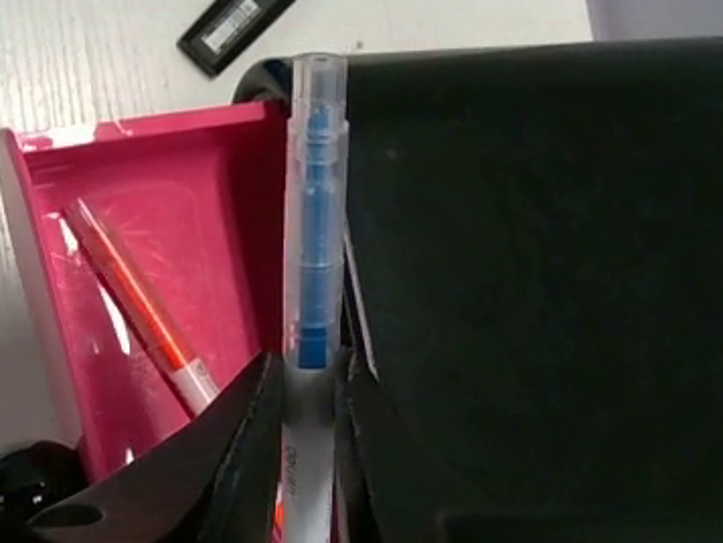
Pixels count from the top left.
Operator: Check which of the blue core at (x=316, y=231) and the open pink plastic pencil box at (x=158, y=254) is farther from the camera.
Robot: The open pink plastic pencil box, I'd say.
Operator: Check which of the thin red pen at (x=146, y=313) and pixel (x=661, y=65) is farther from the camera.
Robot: Pixel (x=661, y=65), I'd say.
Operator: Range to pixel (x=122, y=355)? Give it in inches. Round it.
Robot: Roughly 8 inches.
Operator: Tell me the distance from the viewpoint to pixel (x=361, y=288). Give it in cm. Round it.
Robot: Around 20 centimeters.
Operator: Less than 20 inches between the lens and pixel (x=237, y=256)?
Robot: Yes.
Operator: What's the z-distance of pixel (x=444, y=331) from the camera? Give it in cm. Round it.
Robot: About 21 centimeters.
